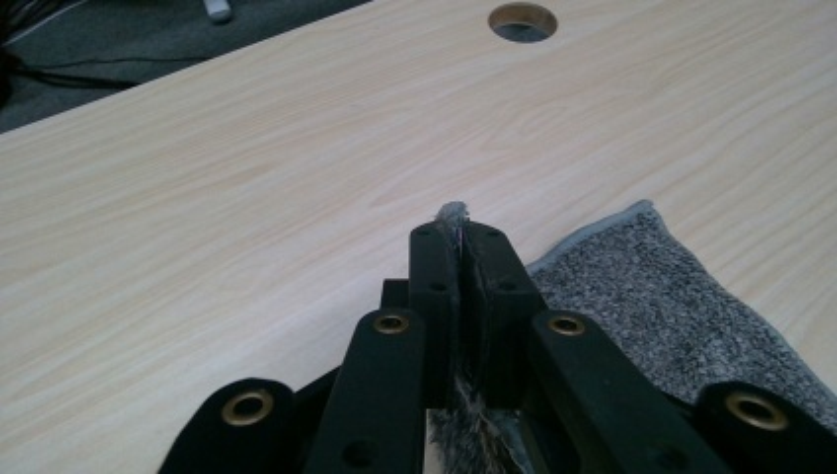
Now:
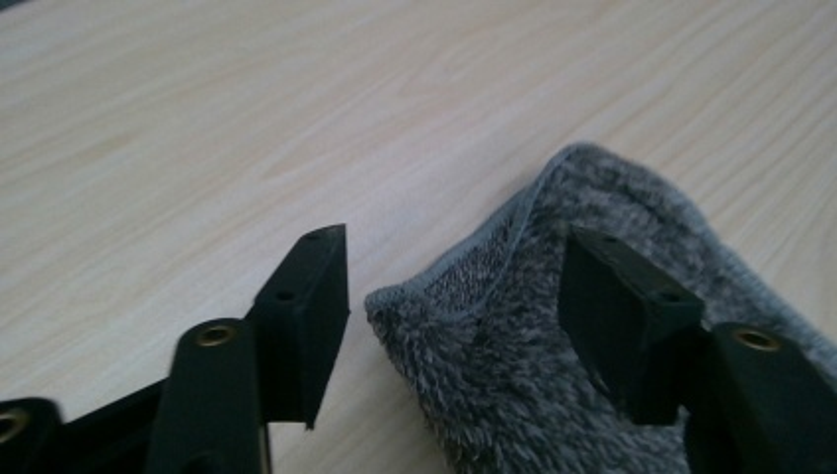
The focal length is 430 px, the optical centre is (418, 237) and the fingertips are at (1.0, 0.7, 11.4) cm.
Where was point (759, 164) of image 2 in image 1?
[796, 228]
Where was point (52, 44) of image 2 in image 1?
[215, 95]
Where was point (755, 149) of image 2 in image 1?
[793, 214]
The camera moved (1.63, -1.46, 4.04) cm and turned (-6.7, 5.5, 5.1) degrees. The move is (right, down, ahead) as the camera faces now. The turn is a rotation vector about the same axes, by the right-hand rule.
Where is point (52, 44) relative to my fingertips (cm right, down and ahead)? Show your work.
In image 1: (215, 95)
Lens distortion: small
Without the rotation = (215, 95) rotated by (6.7, -5.5, -5.1) degrees = (135, 50)
Disparity in x = 135 - 52 = 83 px
Pixels from centre = 135 - 418 = -283 px
Depth = (focal length * move right - pixels from centre * move ahead) / disparity = (430 * 1.63 - (-283) * 4.04) / 83 = (700.9 - (-1143.32)) / 83 = 1844.22 / 83 = 22.2 cm
Right of the camera ≈ -19.1 cm
Down from the camera ≈ -10.1 cm
Offset = (right, down, depth) - fingertips = (-19.1, -10.1, 22.2) - (1.0, 0.7, 11.4) = (-20.1, -10.8, 10.8) cm
Would closing now pinch that exact spot? no
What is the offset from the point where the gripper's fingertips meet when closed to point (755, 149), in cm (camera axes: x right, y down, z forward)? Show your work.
In image 1: (793, 214)
Lens distortion: small
Without the rotation = (793, 214) rotated by (6.7, -5.5, -5.1) degrees = (726, 137)
Disparity in x = 726 - 755 = -29 px
Pixels from centre = 726 - 418 = 308 px
Depth = (focal length * move right - pixels from centre * move ahead) / disparity = (430 * 1.63 - 308 * 4.04) / (-29) = (700.9 - 1244.32) / (-29) = -543.42 / (-29) = 18.7 cm
Right of the camera ≈ 14.8 cm
Down from the camera ≈ -3.9 cm
Offset = (right, down, depth) - fingertips = (14.8, -3.9, 18.7) - (1.0, 0.7, 11.4) = (13.8, -4.6, 7.3) cm
Would closing now pinch that exact spot? no
